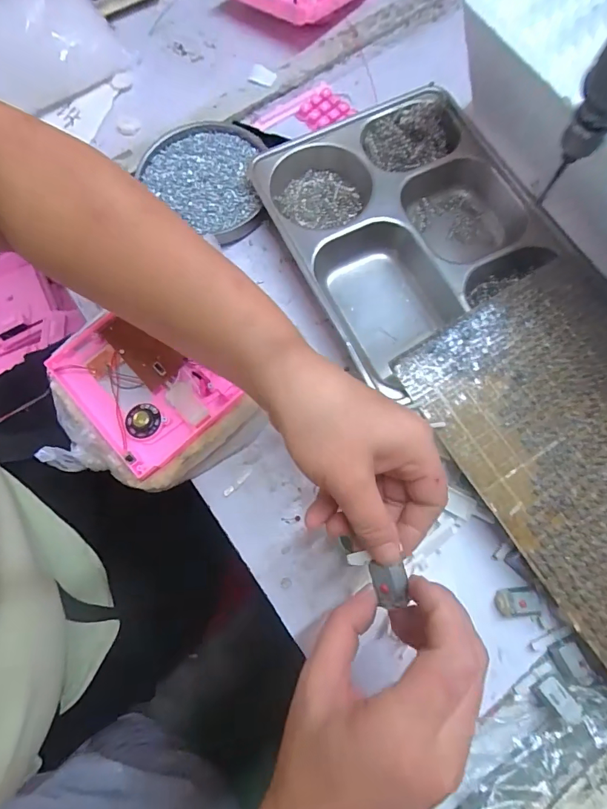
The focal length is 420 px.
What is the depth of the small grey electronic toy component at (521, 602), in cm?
31.8
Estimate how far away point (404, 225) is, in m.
0.385
